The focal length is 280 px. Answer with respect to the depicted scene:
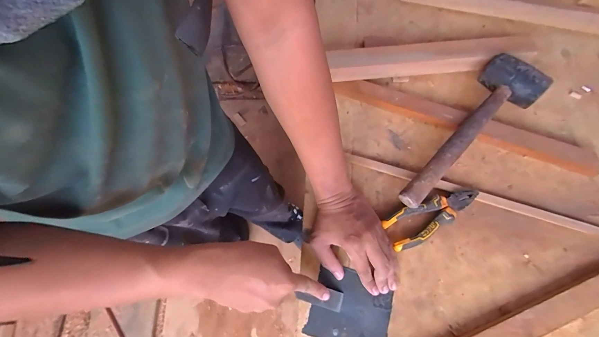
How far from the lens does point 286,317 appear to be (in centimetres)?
115.5

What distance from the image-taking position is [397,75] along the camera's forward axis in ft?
1.699

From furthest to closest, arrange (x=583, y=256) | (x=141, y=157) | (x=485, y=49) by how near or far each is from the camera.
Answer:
1. (x=485, y=49)
2. (x=583, y=256)
3. (x=141, y=157)

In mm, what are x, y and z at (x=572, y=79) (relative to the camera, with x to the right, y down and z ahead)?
(514, -168, 523)

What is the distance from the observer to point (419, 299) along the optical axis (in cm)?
39.5

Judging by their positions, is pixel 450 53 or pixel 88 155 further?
pixel 450 53

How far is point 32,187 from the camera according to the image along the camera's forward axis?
222 millimetres

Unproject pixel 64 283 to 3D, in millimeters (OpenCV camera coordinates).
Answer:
(-213, 105, 252)

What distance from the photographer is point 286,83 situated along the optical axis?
0.286 m

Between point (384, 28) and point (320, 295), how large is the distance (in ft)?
1.722

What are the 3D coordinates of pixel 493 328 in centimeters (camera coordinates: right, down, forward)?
(25.4, 21.0, 36.3)

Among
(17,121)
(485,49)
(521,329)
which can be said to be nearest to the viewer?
(17,121)

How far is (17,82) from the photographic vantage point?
0.485 ft

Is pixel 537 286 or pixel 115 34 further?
pixel 537 286

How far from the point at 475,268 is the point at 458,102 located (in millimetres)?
291

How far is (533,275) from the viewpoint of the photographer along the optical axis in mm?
396

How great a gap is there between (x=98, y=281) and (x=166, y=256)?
2.39 inches

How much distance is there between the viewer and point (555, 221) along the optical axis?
16.61 inches

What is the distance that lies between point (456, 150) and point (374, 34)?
297mm

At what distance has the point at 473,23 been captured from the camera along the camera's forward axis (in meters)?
0.564

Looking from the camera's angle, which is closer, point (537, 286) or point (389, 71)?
point (537, 286)

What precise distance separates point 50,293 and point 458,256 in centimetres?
48.7
